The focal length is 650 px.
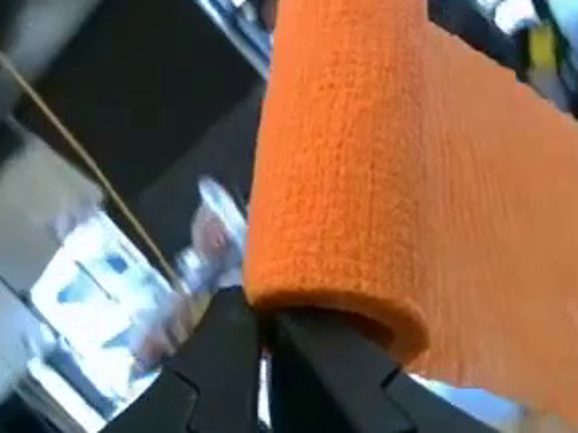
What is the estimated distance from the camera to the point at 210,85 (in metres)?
3.724

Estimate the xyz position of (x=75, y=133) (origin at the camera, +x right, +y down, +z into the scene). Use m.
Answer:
(-1.336, -0.515, 3.923)

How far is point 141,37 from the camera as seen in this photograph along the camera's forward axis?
12.093ft

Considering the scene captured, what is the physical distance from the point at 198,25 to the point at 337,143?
12.165 ft

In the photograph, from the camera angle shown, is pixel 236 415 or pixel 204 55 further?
pixel 204 55

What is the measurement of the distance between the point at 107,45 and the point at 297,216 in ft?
12.844

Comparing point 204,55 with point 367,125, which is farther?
point 204,55

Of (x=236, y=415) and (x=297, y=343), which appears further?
(x=297, y=343)

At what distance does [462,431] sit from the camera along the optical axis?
0.064 m

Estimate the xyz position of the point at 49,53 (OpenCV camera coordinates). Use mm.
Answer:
(-1443, -982, 3747)

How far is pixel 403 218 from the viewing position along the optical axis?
0.104 m

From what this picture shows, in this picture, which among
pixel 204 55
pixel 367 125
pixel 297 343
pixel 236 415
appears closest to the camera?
pixel 236 415

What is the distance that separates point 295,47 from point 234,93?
12.055 feet

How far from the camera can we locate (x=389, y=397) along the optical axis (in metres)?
0.070

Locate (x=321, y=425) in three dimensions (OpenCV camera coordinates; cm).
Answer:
(0.3, 2.4, 7.8)

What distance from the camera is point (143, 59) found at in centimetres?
372.6

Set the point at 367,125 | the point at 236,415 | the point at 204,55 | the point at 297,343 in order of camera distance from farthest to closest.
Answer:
1. the point at 204,55
2. the point at 367,125
3. the point at 297,343
4. the point at 236,415

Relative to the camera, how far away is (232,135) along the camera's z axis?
12.414ft

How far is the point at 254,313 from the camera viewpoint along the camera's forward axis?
0.095 metres

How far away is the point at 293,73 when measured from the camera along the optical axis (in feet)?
0.382

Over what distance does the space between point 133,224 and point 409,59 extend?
4012 mm

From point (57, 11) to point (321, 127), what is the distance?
3966mm

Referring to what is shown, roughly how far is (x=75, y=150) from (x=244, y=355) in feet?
13.487
